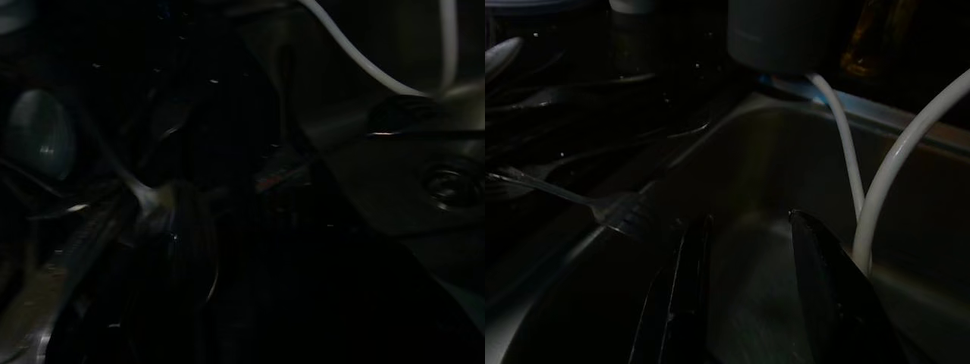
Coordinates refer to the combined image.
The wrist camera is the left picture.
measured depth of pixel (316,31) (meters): 0.37
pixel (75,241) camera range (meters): 0.11
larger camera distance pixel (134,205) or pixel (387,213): pixel (387,213)
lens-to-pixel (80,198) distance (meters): 0.12
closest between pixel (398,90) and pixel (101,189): pixel (101,189)
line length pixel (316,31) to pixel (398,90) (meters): 0.12
